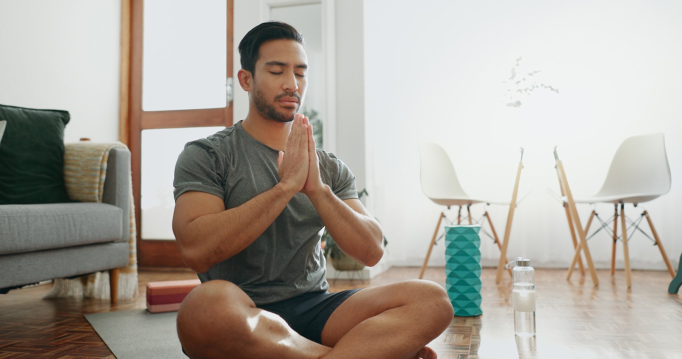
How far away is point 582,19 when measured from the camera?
409 centimetres

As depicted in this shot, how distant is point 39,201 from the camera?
8.50 feet

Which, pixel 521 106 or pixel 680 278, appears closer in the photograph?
pixel 680 278

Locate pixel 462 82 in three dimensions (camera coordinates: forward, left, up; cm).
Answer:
(429, -102, 81)

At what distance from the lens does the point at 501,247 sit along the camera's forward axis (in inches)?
146

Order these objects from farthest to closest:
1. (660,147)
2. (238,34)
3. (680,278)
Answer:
1. (238,34)
2. (660,147)
3. (680,278)

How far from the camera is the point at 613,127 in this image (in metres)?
4.00

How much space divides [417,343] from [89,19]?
3.84 metres

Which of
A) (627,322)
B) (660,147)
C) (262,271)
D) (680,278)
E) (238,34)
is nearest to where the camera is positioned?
(262,271)

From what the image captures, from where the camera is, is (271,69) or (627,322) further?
(627,322)

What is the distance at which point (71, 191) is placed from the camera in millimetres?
2732

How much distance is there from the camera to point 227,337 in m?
1.09

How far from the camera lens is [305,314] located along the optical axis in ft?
4.33

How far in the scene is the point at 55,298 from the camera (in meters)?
2.91

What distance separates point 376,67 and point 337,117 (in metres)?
0.67

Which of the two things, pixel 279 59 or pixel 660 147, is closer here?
pixel 279 59

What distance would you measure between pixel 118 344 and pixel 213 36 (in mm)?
3035

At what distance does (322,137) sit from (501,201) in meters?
1.38

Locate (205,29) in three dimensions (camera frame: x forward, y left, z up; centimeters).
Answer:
(436, 115, 127)

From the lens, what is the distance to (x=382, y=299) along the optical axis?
1308 millimetres

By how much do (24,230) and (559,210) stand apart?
3588 millimetres

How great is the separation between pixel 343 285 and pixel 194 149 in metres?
2.16

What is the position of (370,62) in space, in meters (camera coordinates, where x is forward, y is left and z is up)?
(4.10, -0.24, 0.93)
